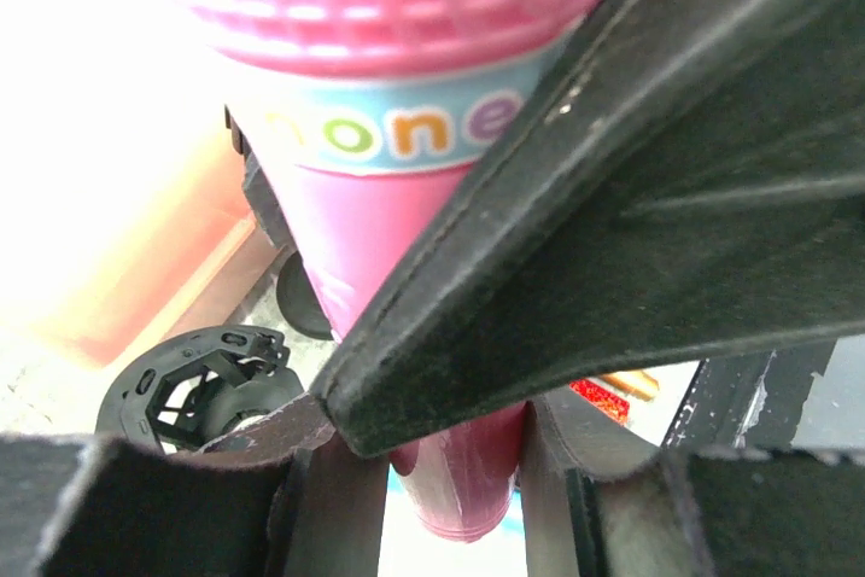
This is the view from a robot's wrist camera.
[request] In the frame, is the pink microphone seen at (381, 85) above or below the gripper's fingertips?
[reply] In the frame, the pink microphone seen at (381, 85) is above the gripper's fingertips.
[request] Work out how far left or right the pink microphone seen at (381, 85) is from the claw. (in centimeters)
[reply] From here, 0.1 cm to the left.
